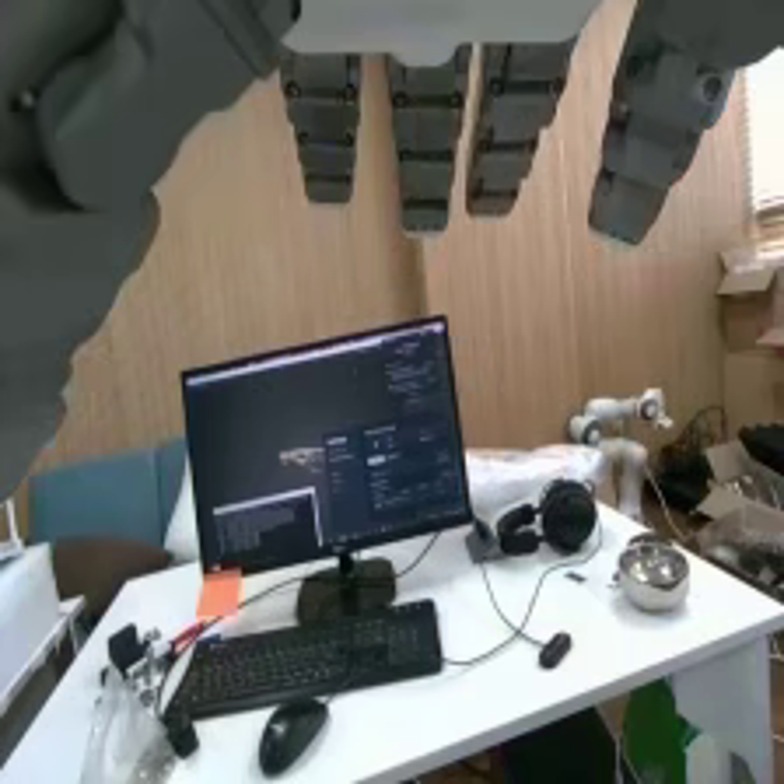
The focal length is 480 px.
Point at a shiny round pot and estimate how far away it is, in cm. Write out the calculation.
Location: (652, 575)
Edge pixels: (621, 575), (687, 575)
Span in pixels = 687 - 621 = 66 px
Actual span ≈ 10.3 cm
Distance from the camera = focal length · actual span / span in pixels = 480 · 10.3 / 66 = 74.9 cm
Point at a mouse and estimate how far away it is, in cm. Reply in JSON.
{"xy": [292, 729], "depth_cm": 64.1}
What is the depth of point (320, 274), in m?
2.644
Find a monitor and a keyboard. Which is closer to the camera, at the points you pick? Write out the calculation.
Monitor: pixel (341, 446), depth ≈ 96.6 cm
Keyboard: pixel (390, 642), depth ≈ 80.3 cm
Compare the depths: 80.3 < 96.6
Closer to the camera: keyboard
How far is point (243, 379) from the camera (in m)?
0.963
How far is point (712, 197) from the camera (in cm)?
306.6
